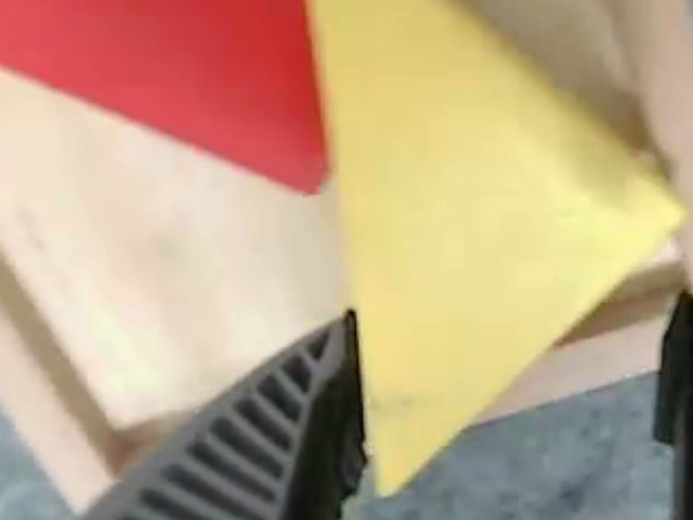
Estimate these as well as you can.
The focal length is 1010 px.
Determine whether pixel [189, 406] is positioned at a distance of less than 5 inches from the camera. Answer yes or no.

no

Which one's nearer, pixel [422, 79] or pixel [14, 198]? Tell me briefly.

Looks like pixel [422, 79].

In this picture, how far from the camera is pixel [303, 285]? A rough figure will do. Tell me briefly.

7 inches from the camera.

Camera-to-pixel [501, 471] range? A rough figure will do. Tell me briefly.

Approximately 7 inches.

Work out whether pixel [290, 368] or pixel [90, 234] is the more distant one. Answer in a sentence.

That's pixel [90, 234].

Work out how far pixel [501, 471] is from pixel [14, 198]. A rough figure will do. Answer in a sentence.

It's about 4 inches.

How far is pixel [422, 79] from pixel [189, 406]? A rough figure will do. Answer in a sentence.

They're about 3 inches apart.

